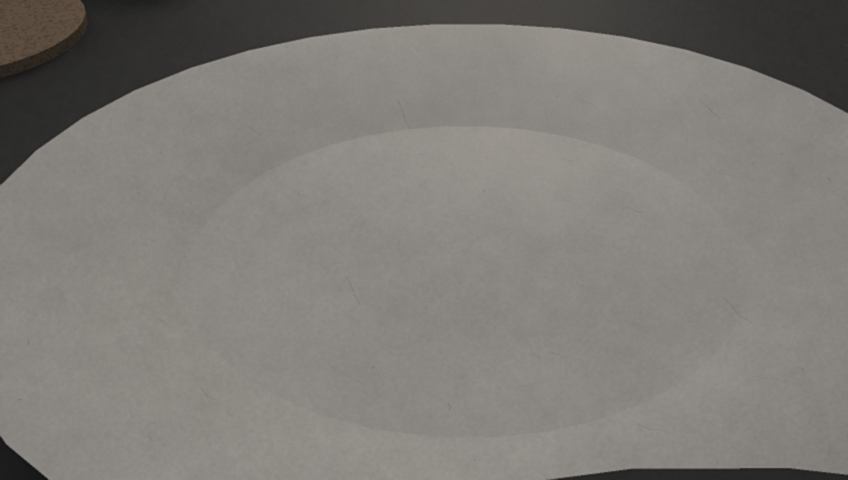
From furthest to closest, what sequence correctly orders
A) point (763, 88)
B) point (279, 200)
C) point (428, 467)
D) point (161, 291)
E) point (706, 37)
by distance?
1. point (706, 37)
2. point (763, 88)
3. point (279, 200)
4. point (161, 291)
5. point (428, 467)

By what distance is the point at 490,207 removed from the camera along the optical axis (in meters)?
0.293

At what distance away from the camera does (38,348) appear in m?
0.233

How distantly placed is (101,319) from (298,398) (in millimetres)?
47

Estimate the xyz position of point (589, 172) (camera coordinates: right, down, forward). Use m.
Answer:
(0.043, -0.018, 0.307)

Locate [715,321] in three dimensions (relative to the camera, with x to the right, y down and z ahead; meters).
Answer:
(0.062, 0.017, 0.251)

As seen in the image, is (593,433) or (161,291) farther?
(161,291)

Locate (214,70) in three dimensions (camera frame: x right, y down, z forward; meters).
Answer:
(-0.061, -0.049, 0.340)

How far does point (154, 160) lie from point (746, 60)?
191mm

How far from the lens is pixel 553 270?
269 millimetres

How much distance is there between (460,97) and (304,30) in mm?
88

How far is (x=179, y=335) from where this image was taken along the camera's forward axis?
0.247m

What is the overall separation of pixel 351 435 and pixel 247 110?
0.133m

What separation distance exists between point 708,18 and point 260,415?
0.249 metres

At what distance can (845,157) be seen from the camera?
0.960ft

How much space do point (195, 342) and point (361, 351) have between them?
3.5 centimetres

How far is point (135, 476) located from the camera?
20.1 centimetres

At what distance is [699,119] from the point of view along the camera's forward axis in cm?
31.7

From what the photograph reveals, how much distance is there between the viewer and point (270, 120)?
32.4cm

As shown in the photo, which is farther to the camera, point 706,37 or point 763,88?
point 706,37

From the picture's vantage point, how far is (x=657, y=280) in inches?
10.42

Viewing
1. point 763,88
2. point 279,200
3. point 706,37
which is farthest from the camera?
point 706,37

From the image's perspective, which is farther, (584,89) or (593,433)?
(584,89)
